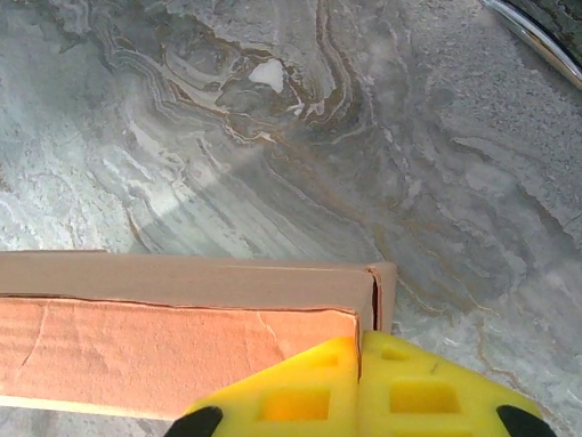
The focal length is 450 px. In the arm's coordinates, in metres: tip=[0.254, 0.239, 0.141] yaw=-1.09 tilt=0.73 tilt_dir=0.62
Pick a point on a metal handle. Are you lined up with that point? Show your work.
Metal handle: at (528, 30)
Where the gripper would land if it went straight down: (390, 337)
Gap right in the picture ≈ 0.079 m
Gap up in the picture ≈ 0.151 m
Picture right, in the arm's axes = (cos(yaw), sin(yaw)) = (cos(-1.09), sin(-1.09)) = (0.462, -0.887)
Picture up, in the arm's axes = (-sin(yaw), cos(yaw)) = (0.887, 0.462)
Move = gap right × picture right + gap up × picture up = 0.079 × (0.462, -0.887) + 0.151 × (0.887, 0.462) = (0.170, 0.000) m
Goal = tip + move = (0.254, 0.239) + (0.170, 0.000) = (0.424, 0.239) m
Length of the move = √(0.170² + 0.000²) = 0.170 m
Lined up (within 0.02 m)? 0.170 ≥ 0.02, so no
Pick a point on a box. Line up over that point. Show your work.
Box: at (97, 332)
Where the gripper would land if it went straight down: (390, 337)
Gap right in the picture ≈ -0.073 m
Gap up in the picture ≈ 0.005 m
Picture right, in the arm's axes = (cos(yaw), sin(yaw)) = (cos(-1.09), sin(-1.09)) = (0.462, -0.887)
Picture up, in the arm's axes = (-sin(yaw), cos(yaw)) = (0.887, 0.462)
Move = gap right × picture right + gap up × picture up = -0.073 × (0.462, -0.887) + 0.005 × (0.887, 0.462) = (-0.029, 0.067) m
Goal = tip + move = (0.254, 0.239) + (-0.029, 0.067) = (0.225, 0.306) m
Length of the move = √((-0.029)² + 0.067²) = 0.073 m
Lined up already (within 0.02 m)? 0.073 ≥ 0.02, so no
